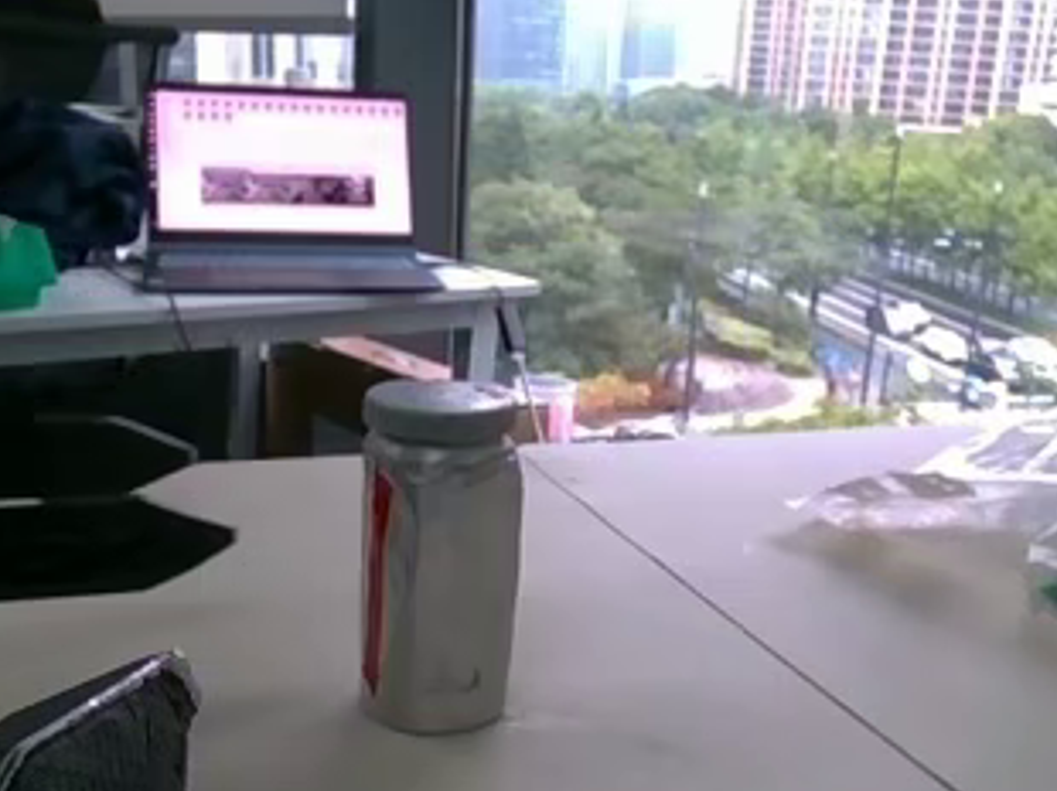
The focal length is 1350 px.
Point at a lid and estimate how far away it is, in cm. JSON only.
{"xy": [414, 414], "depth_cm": 42.1}
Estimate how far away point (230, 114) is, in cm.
148.3
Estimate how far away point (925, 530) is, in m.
0.719
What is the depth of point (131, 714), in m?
0.093
